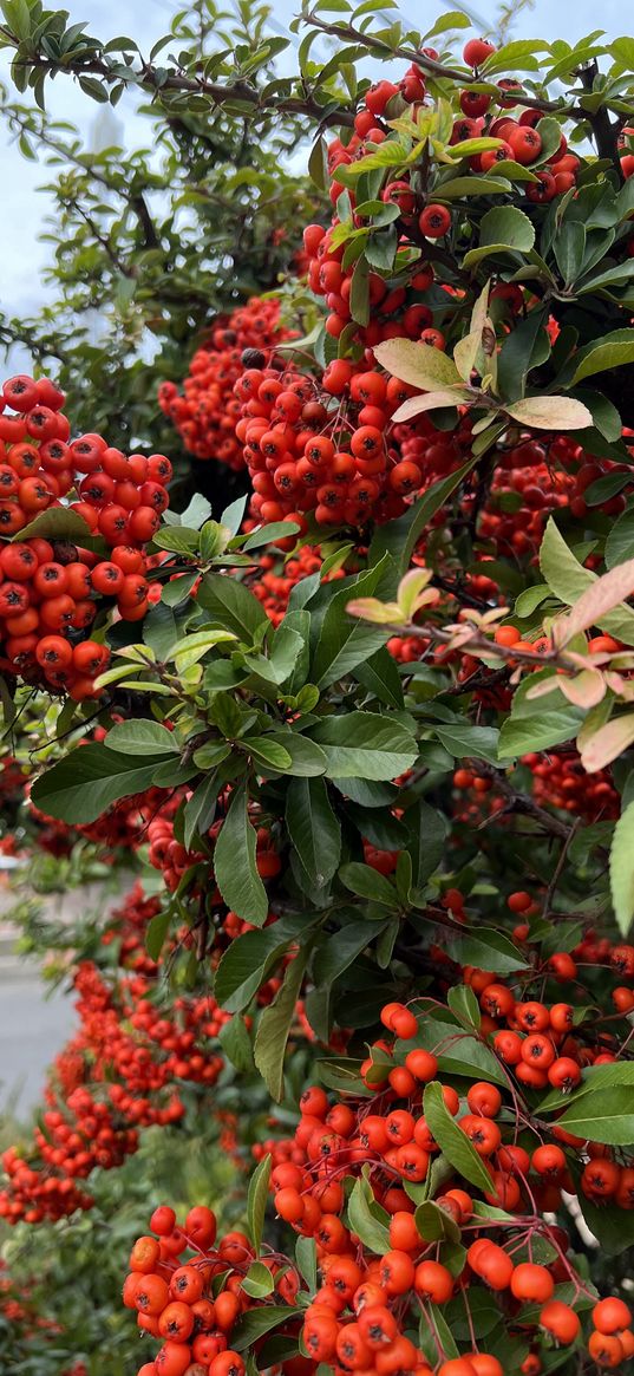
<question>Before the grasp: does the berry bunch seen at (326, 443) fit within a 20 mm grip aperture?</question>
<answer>No</answer>
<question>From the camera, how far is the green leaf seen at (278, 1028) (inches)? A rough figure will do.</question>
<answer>10 in</answer>
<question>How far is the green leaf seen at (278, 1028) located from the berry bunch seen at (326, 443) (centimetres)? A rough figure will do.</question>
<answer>13 cm</answer>
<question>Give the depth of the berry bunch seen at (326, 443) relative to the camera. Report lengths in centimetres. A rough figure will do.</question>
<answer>25 cm</answer>
